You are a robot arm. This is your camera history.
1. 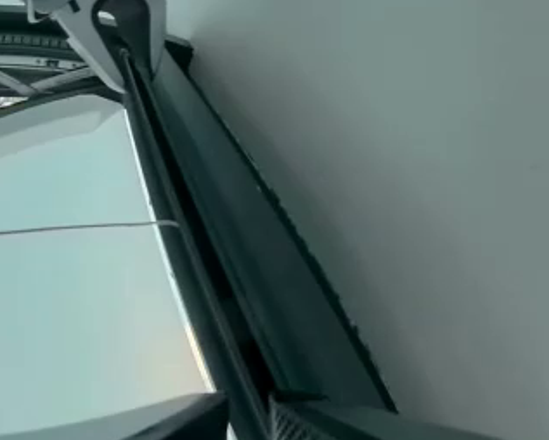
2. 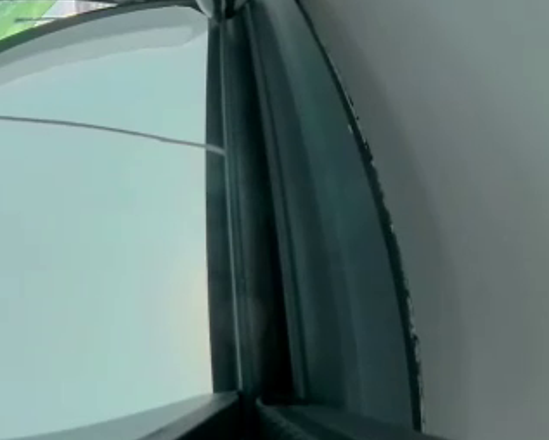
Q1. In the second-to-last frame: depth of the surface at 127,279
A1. 9 in.

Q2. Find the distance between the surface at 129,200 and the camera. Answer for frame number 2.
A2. 9 in.

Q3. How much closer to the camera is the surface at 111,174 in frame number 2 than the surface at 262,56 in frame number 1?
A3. 3 in.

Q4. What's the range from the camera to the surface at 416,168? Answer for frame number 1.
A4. 8 in.

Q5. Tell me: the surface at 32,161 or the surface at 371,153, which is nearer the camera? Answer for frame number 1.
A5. The surface at 371,153.

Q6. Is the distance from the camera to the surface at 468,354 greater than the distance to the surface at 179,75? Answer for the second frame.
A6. No.

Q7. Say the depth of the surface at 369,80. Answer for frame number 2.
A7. 10 in.

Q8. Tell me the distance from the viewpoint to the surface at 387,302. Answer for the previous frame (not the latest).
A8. 8 in.

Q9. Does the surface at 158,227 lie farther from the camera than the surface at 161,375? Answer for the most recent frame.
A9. Yes.

